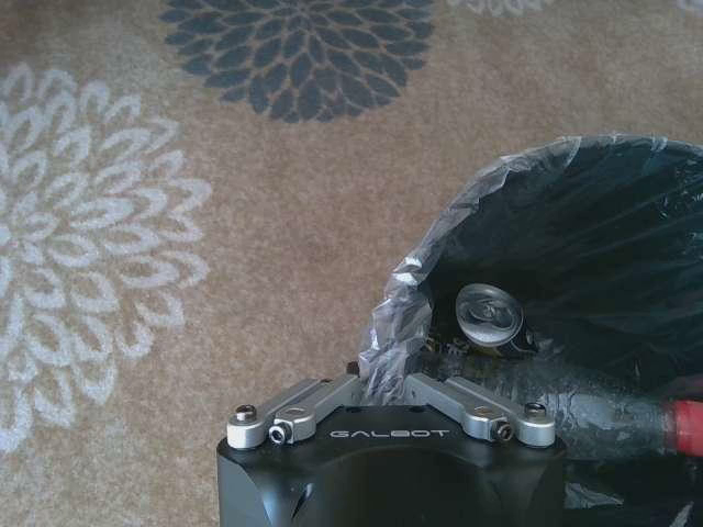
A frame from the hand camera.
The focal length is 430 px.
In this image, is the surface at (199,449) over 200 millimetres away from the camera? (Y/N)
Y

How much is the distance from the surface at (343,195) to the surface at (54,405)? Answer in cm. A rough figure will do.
37 centimetres

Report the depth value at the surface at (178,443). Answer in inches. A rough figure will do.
17 inches

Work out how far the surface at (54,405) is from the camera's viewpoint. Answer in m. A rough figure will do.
0.42 metres

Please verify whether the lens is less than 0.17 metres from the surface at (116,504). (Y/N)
N

